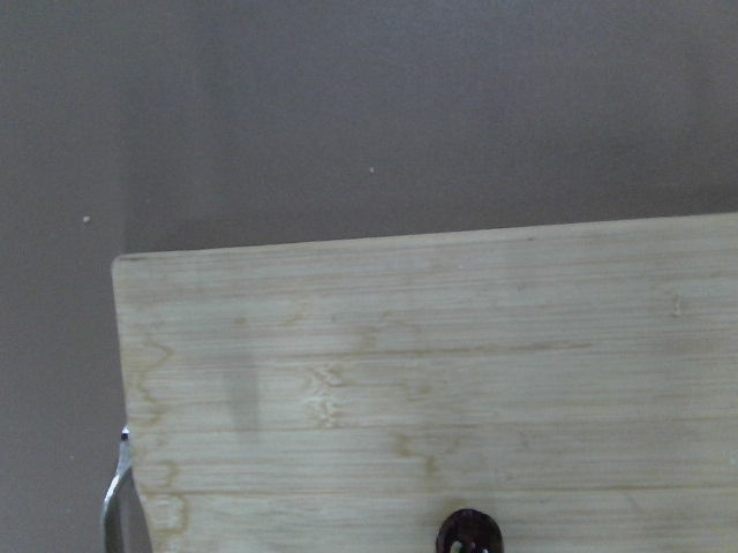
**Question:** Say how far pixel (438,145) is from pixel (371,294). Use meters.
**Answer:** The real-world distance between pixel (438,145) and pixel (371,294) is approximately 0.058 meters.

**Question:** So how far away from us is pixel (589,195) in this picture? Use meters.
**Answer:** Pixel (589,195) sits 0.182 meters from the camera.

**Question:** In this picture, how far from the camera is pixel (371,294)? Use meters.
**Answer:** The camera's distance to pixel (371,294) comes out to 0.176 meters.

